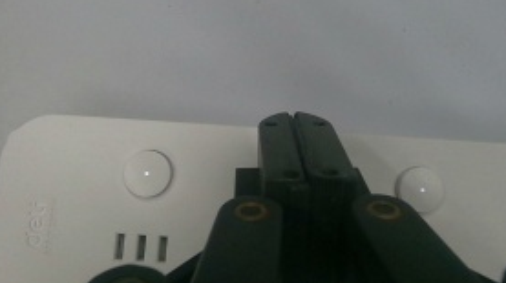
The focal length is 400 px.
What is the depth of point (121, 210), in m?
0.12
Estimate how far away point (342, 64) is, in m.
0.16
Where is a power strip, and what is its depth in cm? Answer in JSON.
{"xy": [115, 187], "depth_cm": 12.0}
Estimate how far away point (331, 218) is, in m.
0.07
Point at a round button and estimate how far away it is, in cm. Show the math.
Pixel: (147, 167)
Edge pixels: (147, 150), (147, 196)
Apparent size = 196 - 150 = 46 px
True size ≈ 1.4 cm
Depth = focal length · true size / apparent size = 400 · 1.4 / 46 = 12.2 cm
